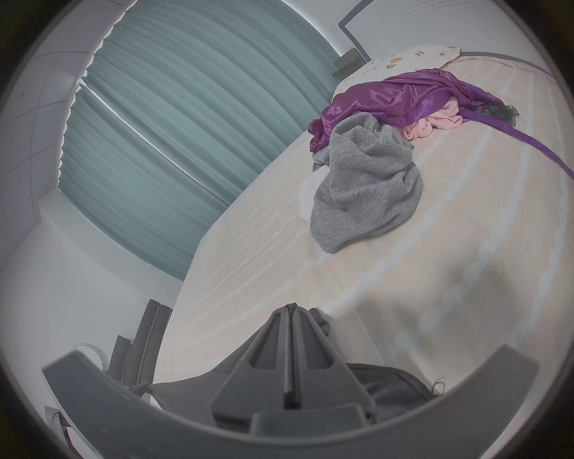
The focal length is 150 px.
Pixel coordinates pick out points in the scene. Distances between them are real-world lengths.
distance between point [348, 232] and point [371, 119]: 0.163 metres
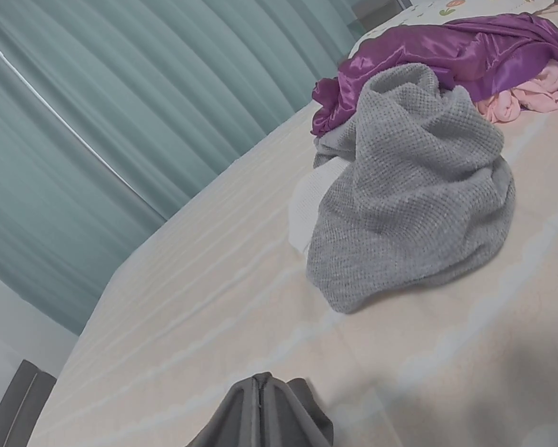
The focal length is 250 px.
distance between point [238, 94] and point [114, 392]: 1.349 metres
